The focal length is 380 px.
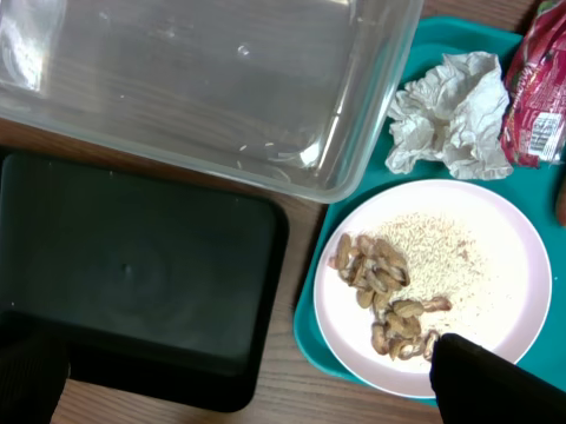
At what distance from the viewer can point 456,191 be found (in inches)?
12.22

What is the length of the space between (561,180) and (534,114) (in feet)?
0.20

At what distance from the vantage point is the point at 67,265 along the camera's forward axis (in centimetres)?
33.4

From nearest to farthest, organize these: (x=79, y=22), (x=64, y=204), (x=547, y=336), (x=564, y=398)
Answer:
(x=564, y=398), (x=79, y=22), (x=64, y=204), (x=547, y=336)

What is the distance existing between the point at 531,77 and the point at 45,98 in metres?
0.38

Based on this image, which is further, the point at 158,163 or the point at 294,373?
the point at 294,373

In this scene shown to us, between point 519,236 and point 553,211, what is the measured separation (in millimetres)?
40

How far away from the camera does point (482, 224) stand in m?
0.32

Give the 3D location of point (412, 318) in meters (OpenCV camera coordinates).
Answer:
(0.108, 0.090, 0.330)

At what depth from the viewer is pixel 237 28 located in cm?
30.4

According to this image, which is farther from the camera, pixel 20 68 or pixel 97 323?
pixel 97 323

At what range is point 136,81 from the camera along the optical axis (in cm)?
30.9

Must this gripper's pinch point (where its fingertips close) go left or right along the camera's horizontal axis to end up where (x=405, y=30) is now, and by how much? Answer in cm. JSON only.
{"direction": "right", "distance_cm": 7.4}

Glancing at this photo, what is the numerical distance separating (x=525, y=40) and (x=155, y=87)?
28.2 centimetres

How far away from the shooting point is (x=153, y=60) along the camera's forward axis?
12.08 inches

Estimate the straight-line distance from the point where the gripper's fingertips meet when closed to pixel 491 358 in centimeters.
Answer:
5.3

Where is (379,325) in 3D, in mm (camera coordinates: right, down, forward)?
(82, 98, 337)

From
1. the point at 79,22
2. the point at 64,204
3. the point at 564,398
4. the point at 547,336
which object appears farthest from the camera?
the point at 547,336

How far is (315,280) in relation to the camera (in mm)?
322

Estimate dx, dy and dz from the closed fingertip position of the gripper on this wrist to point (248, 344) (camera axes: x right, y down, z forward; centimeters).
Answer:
(-2.3, 8.7, 25.3)

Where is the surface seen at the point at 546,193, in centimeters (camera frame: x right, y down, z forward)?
(21.3, -1.5, 32.8)

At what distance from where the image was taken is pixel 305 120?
0.32 m

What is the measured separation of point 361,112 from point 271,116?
0.306 ft

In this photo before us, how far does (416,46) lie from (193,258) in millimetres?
252

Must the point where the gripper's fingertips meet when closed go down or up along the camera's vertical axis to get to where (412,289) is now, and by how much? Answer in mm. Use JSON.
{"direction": "down", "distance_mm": 30}

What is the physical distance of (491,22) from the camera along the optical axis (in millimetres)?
310

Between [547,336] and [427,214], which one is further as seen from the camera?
[547,336]
